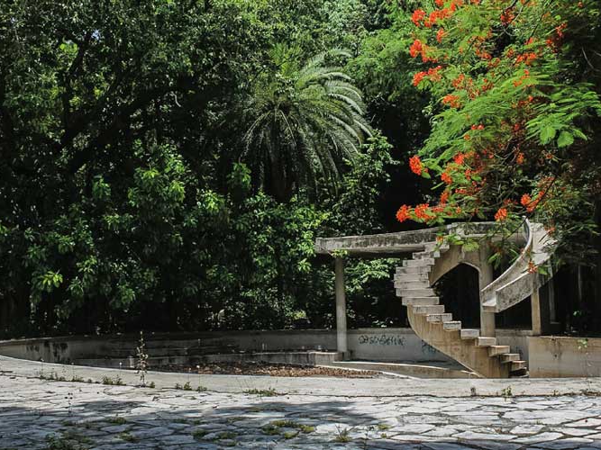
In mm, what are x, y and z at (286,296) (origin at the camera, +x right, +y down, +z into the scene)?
(-418, 2077, 23842)

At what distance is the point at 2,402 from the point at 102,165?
13.4 m

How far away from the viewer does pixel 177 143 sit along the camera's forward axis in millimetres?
22581

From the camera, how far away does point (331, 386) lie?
9173 mm

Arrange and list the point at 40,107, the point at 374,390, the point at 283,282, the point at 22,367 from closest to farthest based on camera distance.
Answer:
the point at 374,390 → the point at 22,367 → the point at 40,107 → the point at 283,282

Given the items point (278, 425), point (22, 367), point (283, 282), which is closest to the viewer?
point (278, 425)

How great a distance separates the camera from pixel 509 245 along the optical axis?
912cm

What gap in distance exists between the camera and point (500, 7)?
27.1ft

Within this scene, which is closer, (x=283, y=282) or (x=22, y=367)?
(x=22, y=367)

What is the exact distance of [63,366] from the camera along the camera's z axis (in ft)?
39.5

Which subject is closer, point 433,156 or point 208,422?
point 208,422

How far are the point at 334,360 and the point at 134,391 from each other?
13781 millimetres

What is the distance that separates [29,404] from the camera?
27.8 feet

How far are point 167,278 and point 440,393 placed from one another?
519 inches

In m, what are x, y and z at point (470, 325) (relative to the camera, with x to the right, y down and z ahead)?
(5.11, 3.02, 24.71)

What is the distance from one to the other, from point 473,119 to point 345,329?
1564cm

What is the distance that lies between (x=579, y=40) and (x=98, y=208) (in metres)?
14.6

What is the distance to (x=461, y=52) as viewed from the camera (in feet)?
30.0

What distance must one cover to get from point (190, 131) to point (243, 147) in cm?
164

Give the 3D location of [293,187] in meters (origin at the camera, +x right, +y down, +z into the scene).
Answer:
(-0.22, -1.12, 24.59)

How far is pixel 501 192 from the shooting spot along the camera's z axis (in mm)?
8297

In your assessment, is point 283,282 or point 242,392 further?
point 283,282

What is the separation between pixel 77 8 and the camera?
18.2 metres
